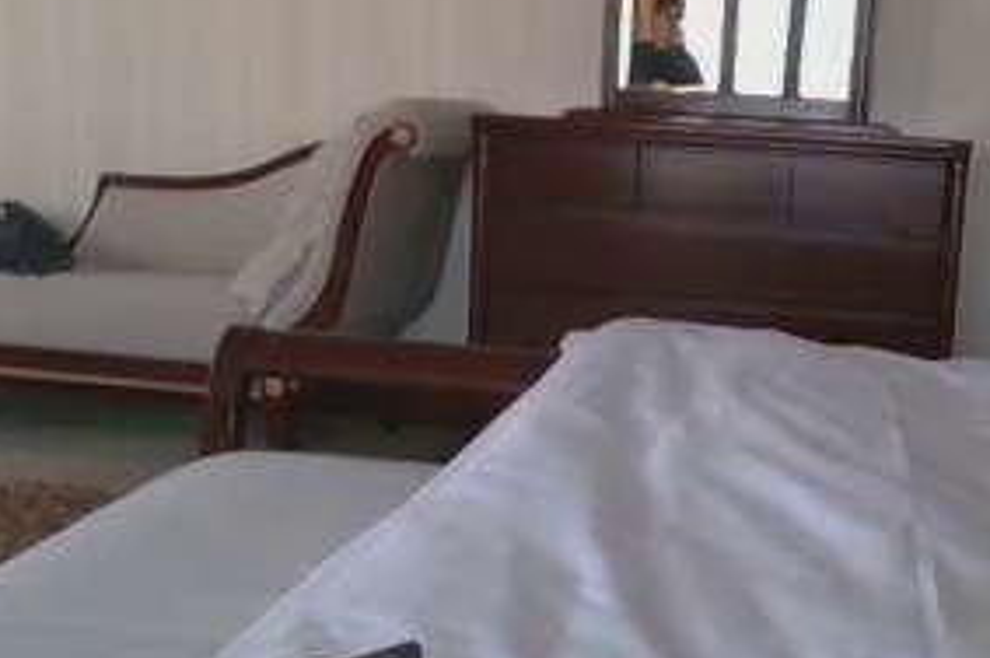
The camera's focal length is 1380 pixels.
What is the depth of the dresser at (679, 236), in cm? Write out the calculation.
Real size ≈ 115.0 cm
Opposite edges: (474, 236), (960, 236)
Size in pixels = 960 - 474 = 486 px
Distance = focal length · real size / size in pixels = 1380 · 115.0 / 486 = 326.5 cm
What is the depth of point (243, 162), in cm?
386.8
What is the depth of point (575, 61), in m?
3.708
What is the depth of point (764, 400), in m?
1.348
